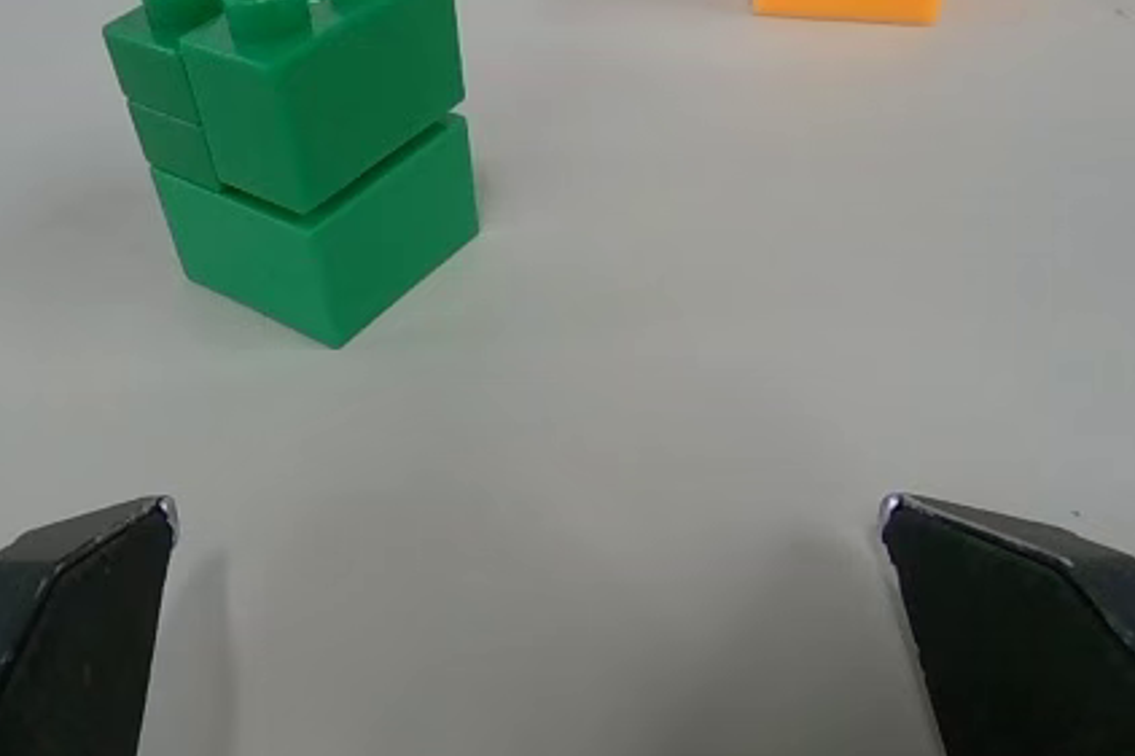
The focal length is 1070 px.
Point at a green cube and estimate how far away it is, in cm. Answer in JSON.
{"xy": [324, 270], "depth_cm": 13.4}
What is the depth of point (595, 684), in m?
0.101
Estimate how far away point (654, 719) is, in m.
0.098
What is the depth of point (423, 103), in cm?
13.4
